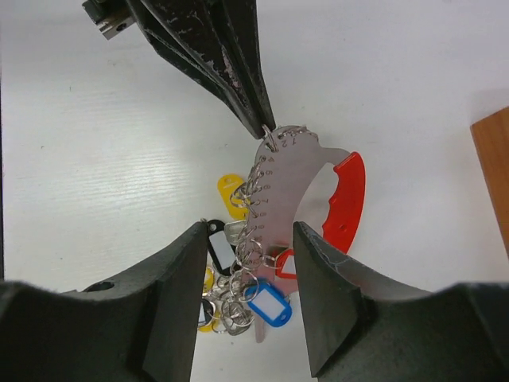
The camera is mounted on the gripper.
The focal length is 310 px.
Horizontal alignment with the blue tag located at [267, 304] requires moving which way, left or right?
For alignment with the blue tag located at [267, 304], the direction of travel is right.
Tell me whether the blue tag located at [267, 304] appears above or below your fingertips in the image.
In the image, the blue tag located at [267, 304] is below the fingertips.
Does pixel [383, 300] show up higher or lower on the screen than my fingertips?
Pixel [383, 300] is lower in the picture.
